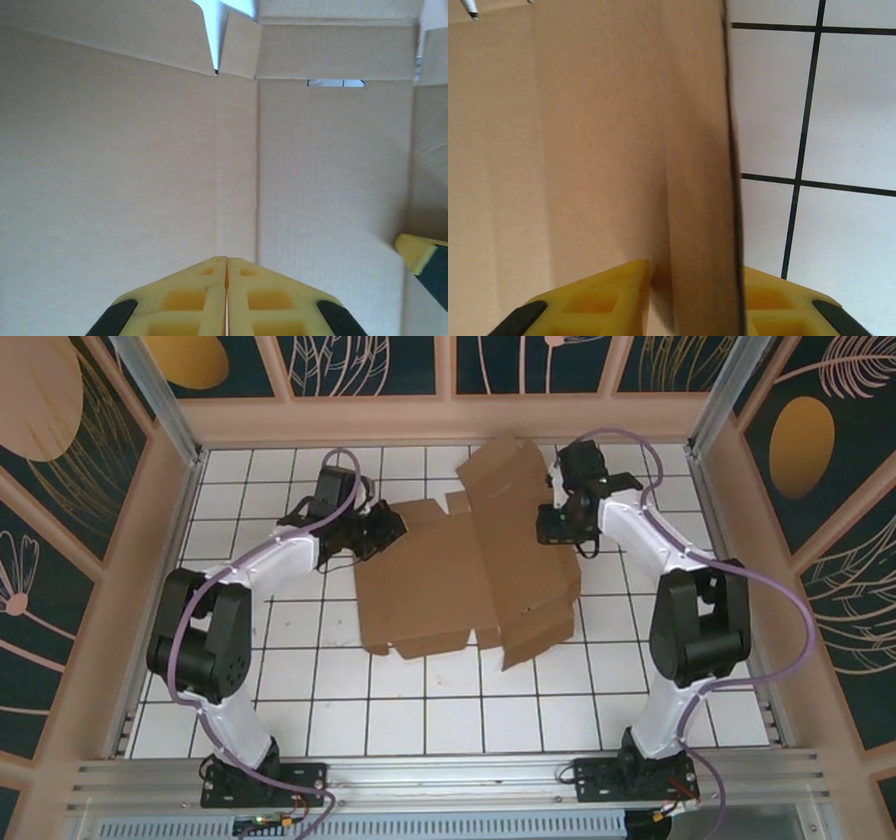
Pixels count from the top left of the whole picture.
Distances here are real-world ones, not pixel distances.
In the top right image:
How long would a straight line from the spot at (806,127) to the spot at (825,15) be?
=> ~7.2 centimeters
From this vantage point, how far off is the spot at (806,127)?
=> ~18.2 centimeters
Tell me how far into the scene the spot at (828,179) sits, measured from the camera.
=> ~18.1 centimeters
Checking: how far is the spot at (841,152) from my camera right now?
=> ~17.9 centimeters
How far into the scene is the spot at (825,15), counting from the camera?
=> ~17.6 centimeters
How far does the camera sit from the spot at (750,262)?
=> ~19.2 centimeters
